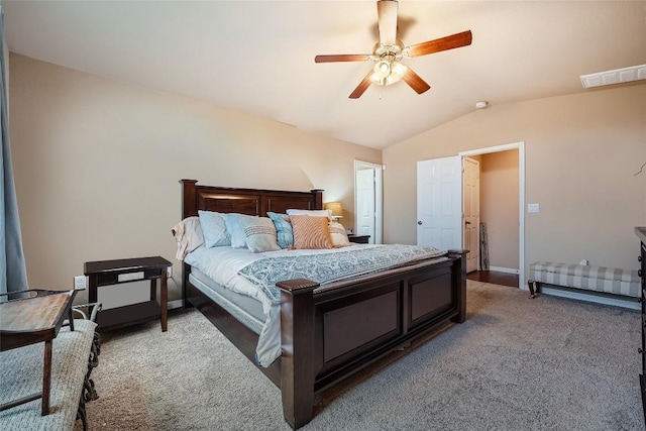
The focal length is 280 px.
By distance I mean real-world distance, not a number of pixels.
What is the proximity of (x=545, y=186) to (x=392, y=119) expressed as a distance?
2.32 m

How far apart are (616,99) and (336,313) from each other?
4.29 metres

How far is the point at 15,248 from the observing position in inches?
64.0

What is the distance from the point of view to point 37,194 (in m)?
2.40

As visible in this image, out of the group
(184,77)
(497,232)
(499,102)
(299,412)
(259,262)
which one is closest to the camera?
(299,412)

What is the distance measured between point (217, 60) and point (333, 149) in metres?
2.43

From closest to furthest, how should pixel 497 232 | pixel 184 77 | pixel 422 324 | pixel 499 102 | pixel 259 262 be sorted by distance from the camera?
1. pixel 259 262
2. pixel 422 324
3. pixel 184 77
4. pixel 499 102
5. pixel 497 232

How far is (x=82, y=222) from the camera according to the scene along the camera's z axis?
2.61 meters

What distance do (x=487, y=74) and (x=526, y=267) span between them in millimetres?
2679

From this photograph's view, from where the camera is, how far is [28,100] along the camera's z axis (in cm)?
237

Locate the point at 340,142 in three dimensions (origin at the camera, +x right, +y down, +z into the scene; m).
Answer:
(0.31, -1.26, 4.83)

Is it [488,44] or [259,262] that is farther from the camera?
[488,44]

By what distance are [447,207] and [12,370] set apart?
4959 millimetres

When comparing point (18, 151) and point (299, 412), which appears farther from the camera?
point (18, 151)

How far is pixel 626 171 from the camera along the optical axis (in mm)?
3299

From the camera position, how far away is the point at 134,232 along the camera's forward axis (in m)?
2.87

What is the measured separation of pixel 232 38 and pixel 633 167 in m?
4.57

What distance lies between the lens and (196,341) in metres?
2.36

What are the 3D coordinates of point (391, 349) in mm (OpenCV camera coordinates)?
(476, 938, 1953)

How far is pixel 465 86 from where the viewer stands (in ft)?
11.6

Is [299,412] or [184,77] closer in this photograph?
[299,412]

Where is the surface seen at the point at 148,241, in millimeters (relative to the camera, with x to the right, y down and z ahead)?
(-1844, 278, 2959)

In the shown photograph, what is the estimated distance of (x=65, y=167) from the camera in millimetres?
2521
